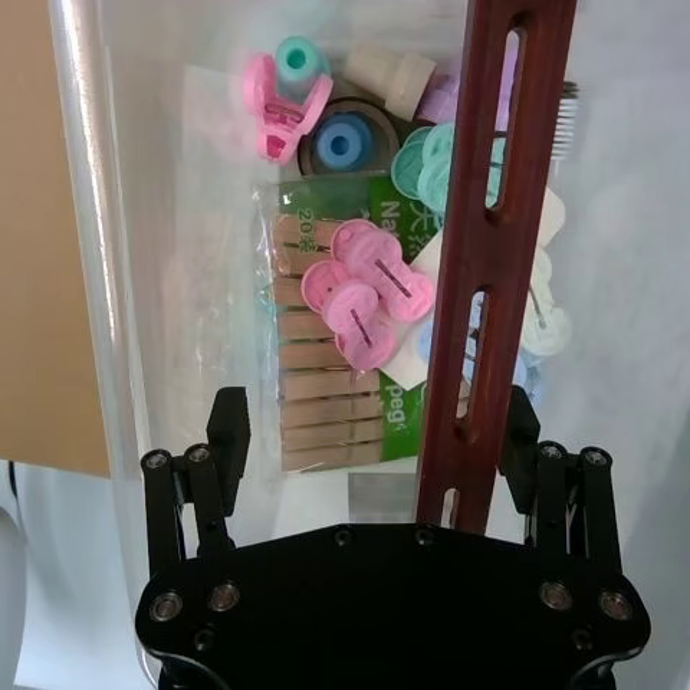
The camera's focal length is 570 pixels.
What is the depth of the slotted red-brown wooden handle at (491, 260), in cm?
12.2
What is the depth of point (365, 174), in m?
0.258
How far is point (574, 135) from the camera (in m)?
0.260
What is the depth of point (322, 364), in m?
0.276
